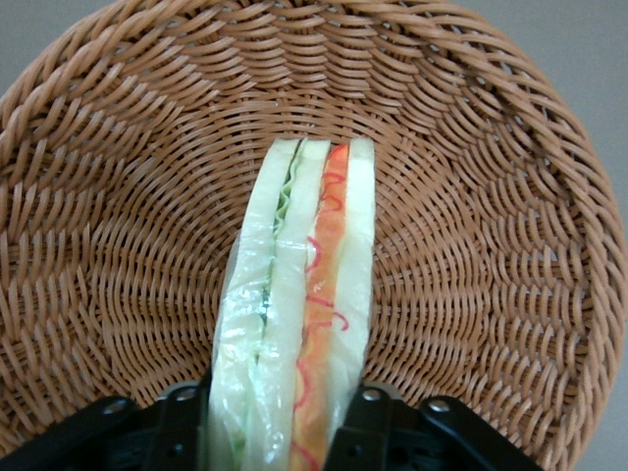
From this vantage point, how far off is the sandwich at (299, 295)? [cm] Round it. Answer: 13 cm.
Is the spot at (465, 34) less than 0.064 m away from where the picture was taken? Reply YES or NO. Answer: NO.
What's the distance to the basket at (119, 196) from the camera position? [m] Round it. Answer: 0.20 m.
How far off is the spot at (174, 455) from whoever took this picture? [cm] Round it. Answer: 9 cm.
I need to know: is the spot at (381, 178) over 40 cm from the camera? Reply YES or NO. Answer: NO.
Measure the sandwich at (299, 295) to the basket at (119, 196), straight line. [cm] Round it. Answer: 13 cm.
